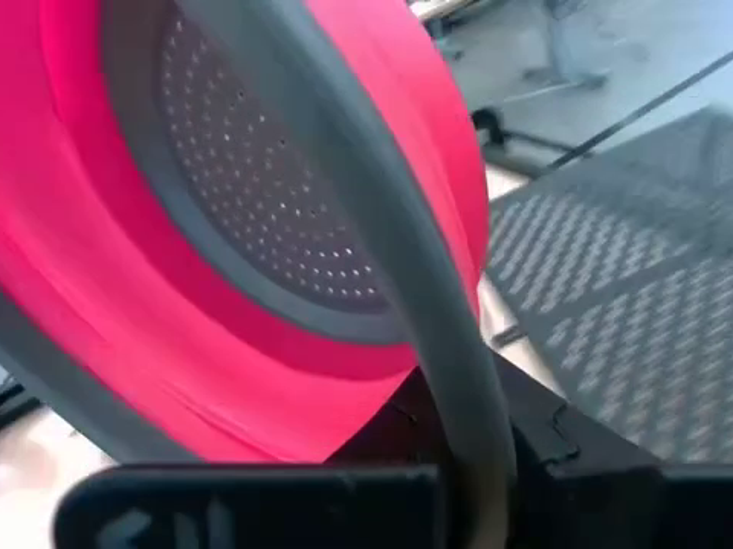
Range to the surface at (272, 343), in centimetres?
15.8 centimetres

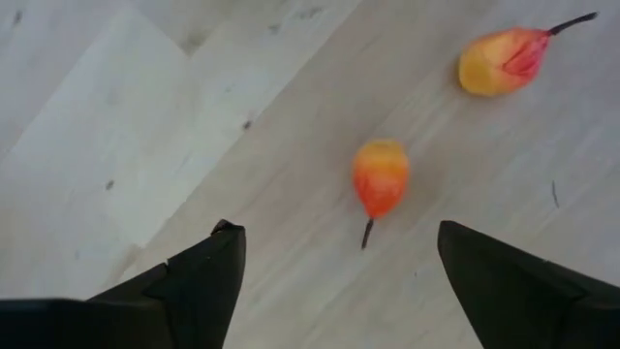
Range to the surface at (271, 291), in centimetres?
16.7 centimetres

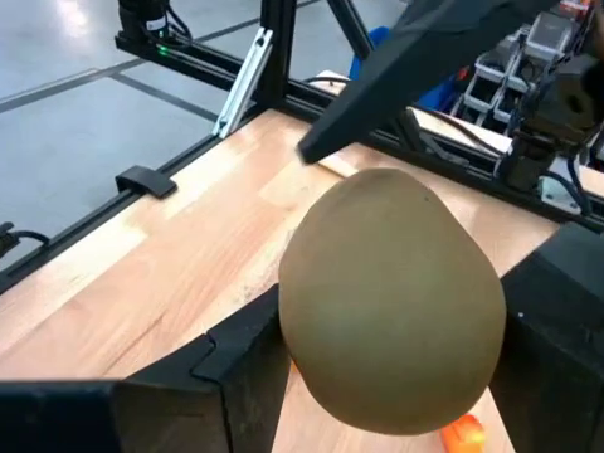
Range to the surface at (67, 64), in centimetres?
238.7 centimetres

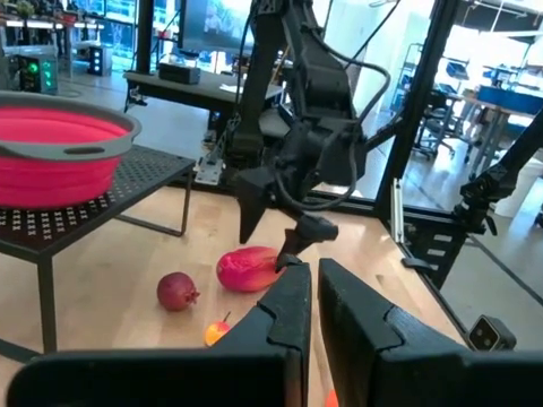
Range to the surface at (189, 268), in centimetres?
55.5 centimetres

